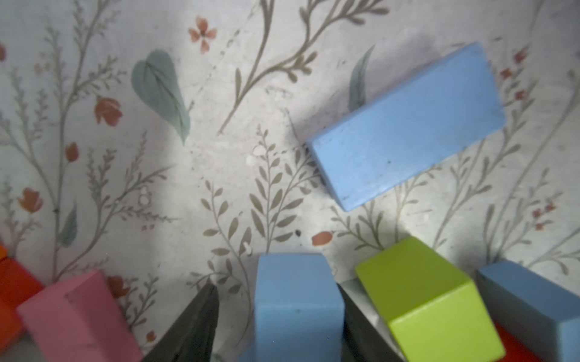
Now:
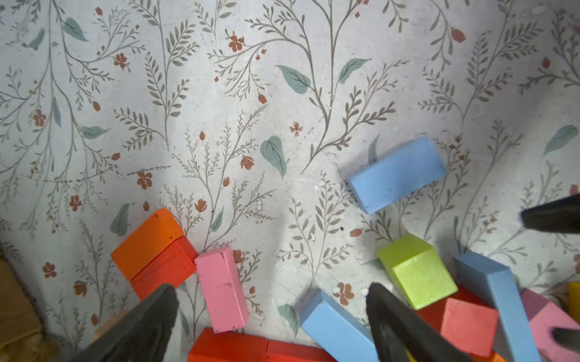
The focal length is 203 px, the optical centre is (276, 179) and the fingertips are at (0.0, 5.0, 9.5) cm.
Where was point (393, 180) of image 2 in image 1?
[397, 145]
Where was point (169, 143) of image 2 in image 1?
out of view
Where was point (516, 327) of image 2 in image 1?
out of view
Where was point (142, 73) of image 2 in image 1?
out of view
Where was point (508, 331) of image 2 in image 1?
out of view
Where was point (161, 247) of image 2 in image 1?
out of view
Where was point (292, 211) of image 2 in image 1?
[208, 205]
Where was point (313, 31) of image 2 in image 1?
out of view
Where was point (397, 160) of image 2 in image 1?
[406, 103]
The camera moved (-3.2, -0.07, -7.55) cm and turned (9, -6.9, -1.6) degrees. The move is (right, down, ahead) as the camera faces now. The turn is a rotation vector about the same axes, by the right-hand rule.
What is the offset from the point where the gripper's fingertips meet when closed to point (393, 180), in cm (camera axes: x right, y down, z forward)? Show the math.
Match in image 1: (397, 145)
Lens distortion: small
With the camera's turn undone = (397, 145) rotated by (-9, 6.9, 1.6) degrees = (431, 180)
Disparity in x = 431 - 393 = 38 px
Pixels from centre = 431 - 276 = 155 px
Depth = (focal length * move right - pixels from centre * move ahead) / disparity = (203 * (-3.2) - 155 * (-7.55)) / 38 = (-649.6 - (-1170.25)) / 38 = 520.65 / 38 = 13.7 cm
Right of the camera = (x - centre x) * depth / focal length = (393 - 276) * 13.7 / 203 = 7.9 cm
Down from the camera = (y - centre y) * depth / focal length = (180 - 179) * 13.7 / 203 = 0.1 cm
Offset = (right, down, depth) - fingertips = (7.9, 0.1, 13.7) - (0.0, 5.0, 9.5) = (7.9, -4.9, 4.2) cm
If I closed now, would that point be between the fingertips? no
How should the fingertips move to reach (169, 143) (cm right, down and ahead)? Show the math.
Match in image 1: out of view, so can't triangulate
Estimated depth ~ 17.5 cm
Right of the camera ~ -9.1 cm
Down from the camera ~ -2.9 cm
Offset = (right, down, depth) - fingertips = (-9.1, -2.9, 17.5) - (0.0, 5.0, 9.5) = (-9.1, -7.9, 8.0) cm
If I closed now, would that point be between the fingertips? no
